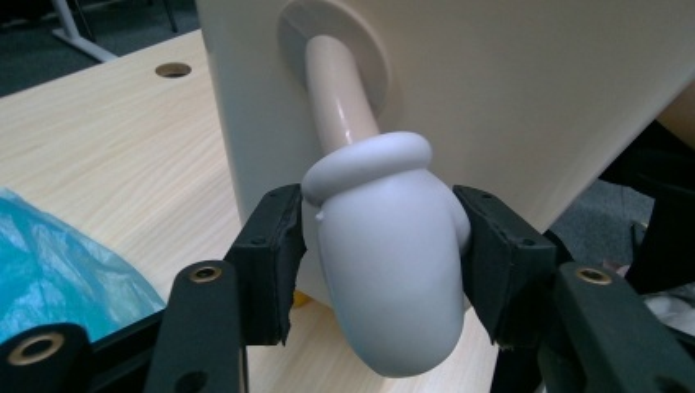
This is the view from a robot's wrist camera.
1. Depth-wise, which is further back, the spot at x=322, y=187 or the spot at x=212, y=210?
The spot at x=212, y=210.
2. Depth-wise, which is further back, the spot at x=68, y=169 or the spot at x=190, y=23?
The spot at x=190, y=23.
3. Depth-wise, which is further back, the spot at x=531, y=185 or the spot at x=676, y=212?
The spot at x=676, y=212.
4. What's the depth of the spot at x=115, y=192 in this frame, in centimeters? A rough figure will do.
34 cm.
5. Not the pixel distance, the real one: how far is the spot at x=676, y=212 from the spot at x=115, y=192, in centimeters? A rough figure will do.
59 cm.
